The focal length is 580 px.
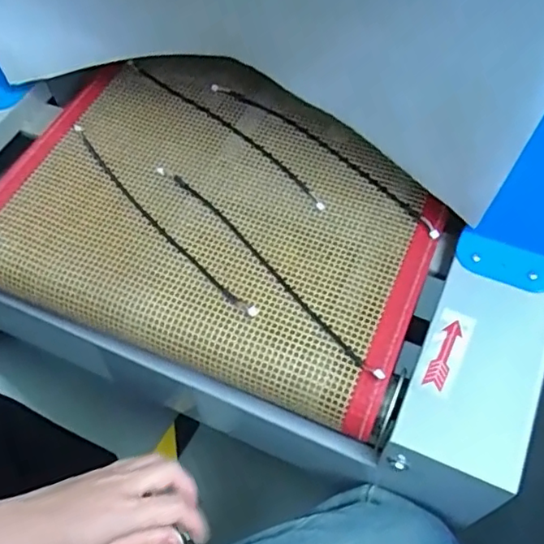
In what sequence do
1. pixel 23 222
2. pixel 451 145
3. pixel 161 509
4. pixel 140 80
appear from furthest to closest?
pixel 140 80 → pixel 23 222 → pixel 451 145 → pixel 161 509

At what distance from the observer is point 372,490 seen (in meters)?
0.485

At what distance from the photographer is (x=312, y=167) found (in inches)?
21.37

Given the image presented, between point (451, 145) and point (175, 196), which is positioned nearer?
point (451, 145)

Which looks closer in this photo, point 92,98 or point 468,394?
point 468,394

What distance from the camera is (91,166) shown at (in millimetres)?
547

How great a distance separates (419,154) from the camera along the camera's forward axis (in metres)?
0.484

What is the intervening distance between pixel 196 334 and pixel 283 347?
7.0 centimetres

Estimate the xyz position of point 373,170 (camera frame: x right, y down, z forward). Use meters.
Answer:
(0.095, -0.096, 0.543)

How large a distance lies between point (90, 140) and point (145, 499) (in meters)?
0.356

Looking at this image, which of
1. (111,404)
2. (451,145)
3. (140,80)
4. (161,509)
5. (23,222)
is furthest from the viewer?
(111,404)

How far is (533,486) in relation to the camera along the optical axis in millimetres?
919

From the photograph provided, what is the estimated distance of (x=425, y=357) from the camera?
42.0 centimetres

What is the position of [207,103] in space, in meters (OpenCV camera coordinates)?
(-0.068, -0.177, 0.606)

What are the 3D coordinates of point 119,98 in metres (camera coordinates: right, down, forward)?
(-0.157, -0.179, 0.596)

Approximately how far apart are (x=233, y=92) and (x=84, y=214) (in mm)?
204

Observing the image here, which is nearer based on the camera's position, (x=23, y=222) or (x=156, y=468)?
(x=156, y=468)

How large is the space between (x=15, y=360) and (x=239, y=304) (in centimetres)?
78.9

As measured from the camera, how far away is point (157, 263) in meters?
0.494

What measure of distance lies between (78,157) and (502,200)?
384mm

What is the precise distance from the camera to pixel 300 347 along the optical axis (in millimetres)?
441

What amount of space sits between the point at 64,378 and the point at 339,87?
83.8cm

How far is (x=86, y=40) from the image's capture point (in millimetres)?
798
